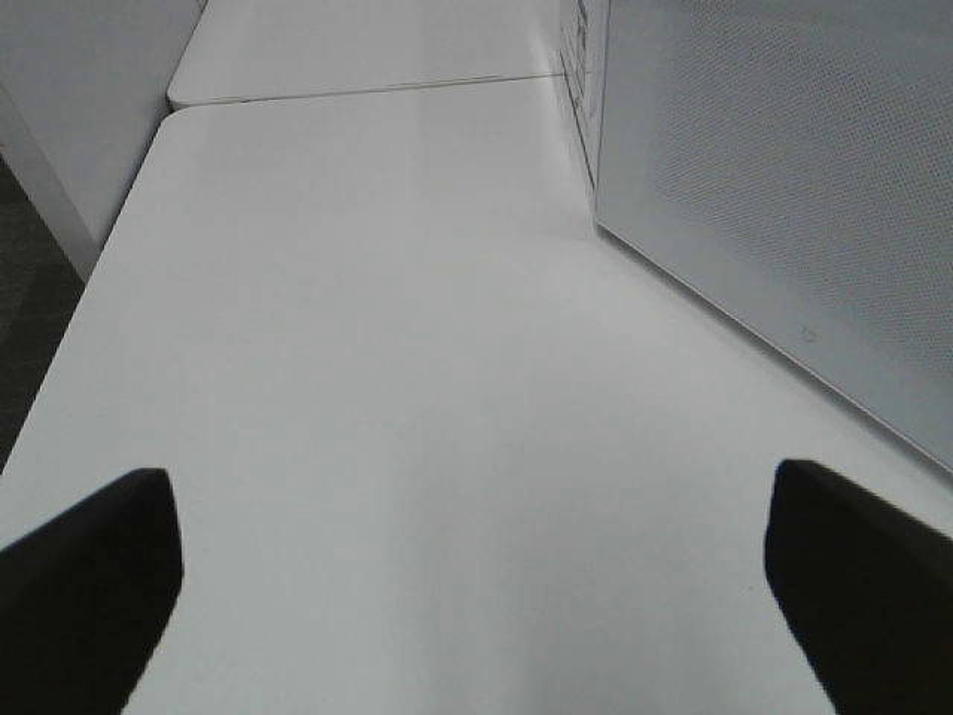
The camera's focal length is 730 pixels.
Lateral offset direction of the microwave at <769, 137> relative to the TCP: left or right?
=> Right.
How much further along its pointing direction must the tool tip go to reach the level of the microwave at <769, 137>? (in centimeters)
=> Around 26.5 cm.
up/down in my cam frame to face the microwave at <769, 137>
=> Up.
